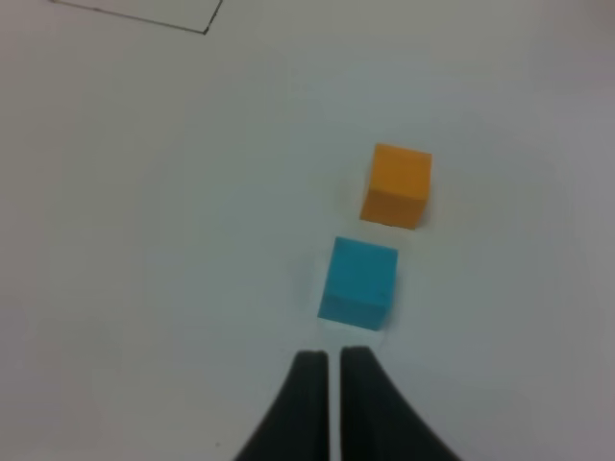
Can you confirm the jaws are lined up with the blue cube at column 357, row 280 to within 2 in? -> No.
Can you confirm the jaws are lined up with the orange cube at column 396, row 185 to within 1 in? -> No.
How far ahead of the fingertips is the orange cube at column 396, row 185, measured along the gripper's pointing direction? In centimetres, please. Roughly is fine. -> 27
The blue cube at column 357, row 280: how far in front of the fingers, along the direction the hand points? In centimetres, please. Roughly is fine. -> 21
